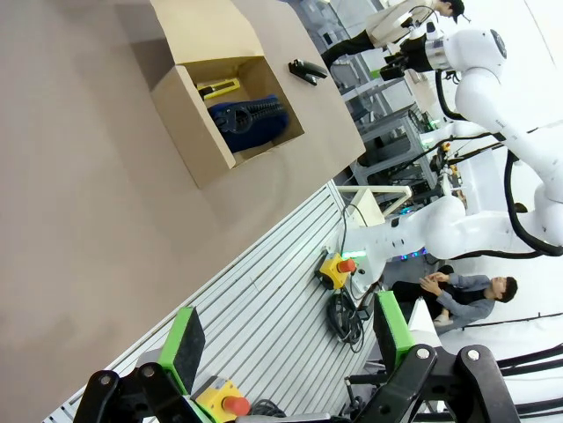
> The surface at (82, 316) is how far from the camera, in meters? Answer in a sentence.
The camera sees the surface at (82, 316) at a depth of 0.321 m.
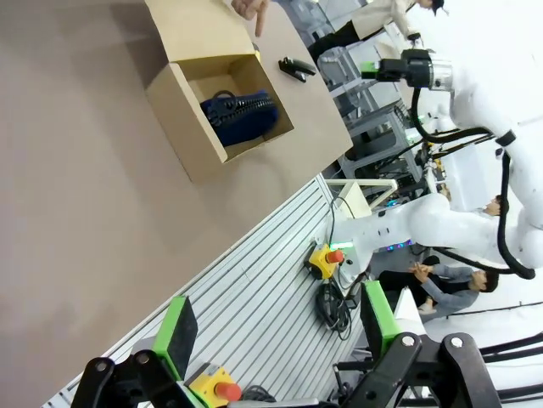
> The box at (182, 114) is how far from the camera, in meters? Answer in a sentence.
The camera sees the box at (182, 114) at a depth of 0.449 m.
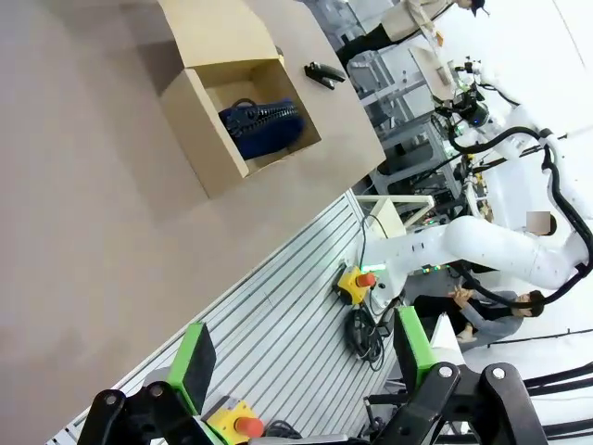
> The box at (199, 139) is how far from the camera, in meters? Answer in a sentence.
The camera sees the box at (199, 139) at a depth of 0.464 m.
